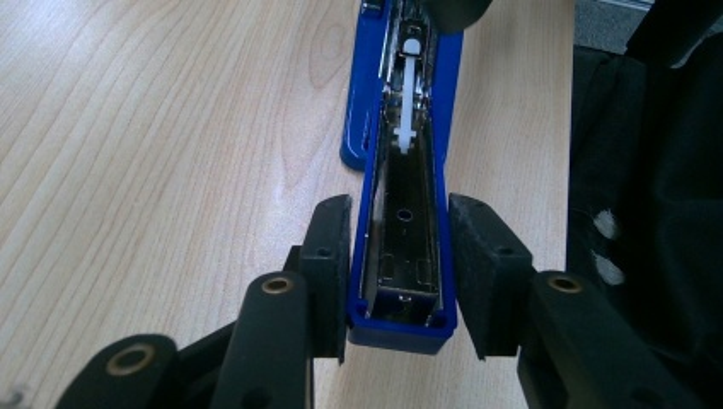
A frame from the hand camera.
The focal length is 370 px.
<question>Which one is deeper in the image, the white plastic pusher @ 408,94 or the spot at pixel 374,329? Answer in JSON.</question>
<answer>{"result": "white plastic pusher @ 408,94"}</answer>
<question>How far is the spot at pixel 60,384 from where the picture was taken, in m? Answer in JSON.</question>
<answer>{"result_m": 0.138}</answer>
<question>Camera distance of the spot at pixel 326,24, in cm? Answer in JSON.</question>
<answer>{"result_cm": 20.4}</answer>
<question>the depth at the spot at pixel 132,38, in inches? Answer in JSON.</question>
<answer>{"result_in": 7.7}</answer>
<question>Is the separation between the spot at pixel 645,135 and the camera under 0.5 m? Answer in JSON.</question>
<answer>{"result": true}</answer>
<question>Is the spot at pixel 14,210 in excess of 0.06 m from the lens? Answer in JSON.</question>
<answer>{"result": true}</answer>
